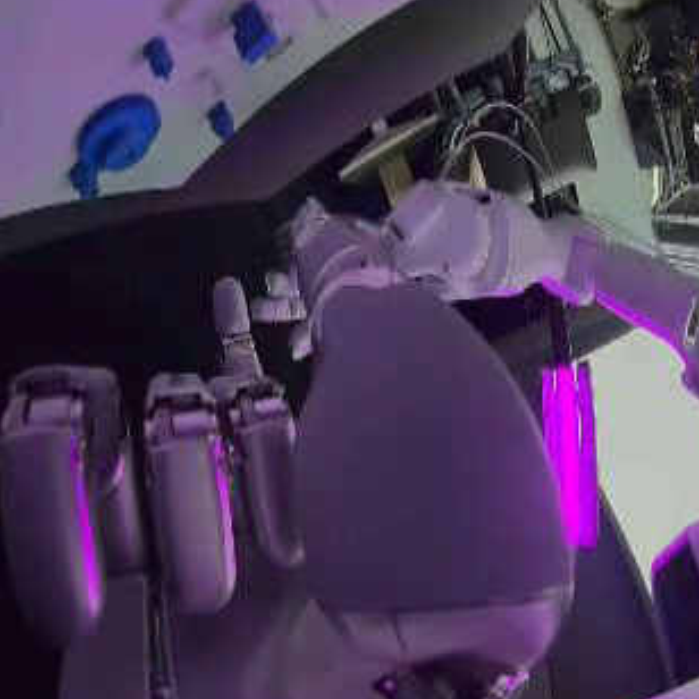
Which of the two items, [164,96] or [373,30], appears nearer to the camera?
[164,96]

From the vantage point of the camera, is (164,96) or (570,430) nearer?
(164,96)

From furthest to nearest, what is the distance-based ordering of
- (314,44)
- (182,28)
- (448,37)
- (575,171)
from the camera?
(575,171) > (448,37) > (314,44) > (182,28)

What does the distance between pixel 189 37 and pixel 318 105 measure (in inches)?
9.84

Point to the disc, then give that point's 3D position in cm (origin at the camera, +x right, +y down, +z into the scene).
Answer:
(116, 135), at (-14.8, -11.3, 14.2)

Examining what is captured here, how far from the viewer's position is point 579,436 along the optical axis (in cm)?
59.2

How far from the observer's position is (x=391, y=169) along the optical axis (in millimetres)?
1914

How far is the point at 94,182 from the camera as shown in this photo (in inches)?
6.33

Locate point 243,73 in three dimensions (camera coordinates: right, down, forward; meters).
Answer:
(-0.080, -0.177, 0.196)

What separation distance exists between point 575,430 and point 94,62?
870 mm

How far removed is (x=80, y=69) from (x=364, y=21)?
0.225m

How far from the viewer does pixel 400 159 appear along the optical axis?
188.0 cm

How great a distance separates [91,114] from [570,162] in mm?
1493

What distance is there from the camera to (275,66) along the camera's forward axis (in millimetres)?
211

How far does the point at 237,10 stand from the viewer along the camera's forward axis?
0.124 m

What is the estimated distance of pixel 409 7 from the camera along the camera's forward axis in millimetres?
218

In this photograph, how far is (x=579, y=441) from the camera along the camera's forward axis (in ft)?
1.937

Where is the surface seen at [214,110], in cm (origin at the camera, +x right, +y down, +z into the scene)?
(-11.2, -16.6, 21.4)
